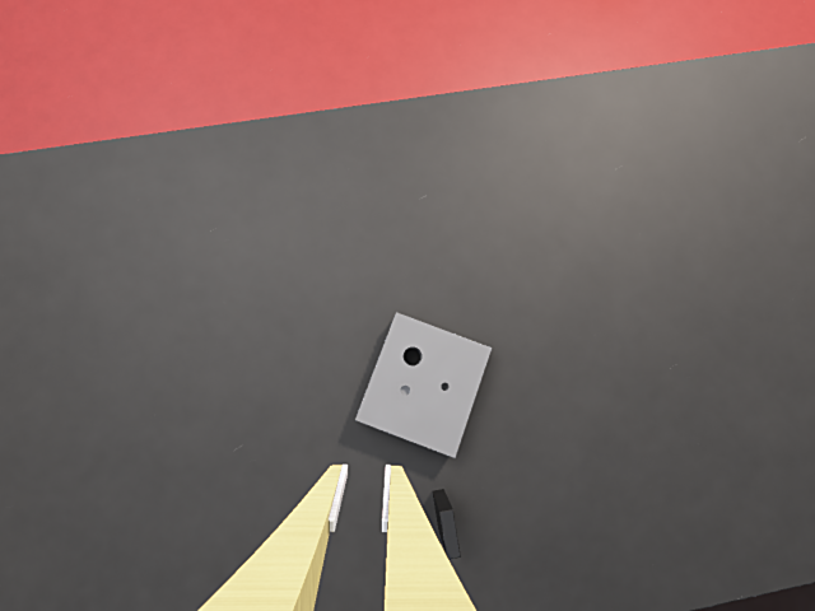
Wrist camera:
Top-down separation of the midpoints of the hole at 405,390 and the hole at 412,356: 35 mm
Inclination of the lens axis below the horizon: 80 degrees
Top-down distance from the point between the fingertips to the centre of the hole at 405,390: 29 mm
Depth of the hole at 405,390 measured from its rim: 5 mm
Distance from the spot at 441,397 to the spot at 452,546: 132 mm
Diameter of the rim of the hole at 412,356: 20 mm
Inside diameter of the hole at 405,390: 10 mm
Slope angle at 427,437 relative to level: 0 degrees
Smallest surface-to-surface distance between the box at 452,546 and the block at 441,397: 36 mm
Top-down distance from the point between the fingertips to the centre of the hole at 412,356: 61 mm
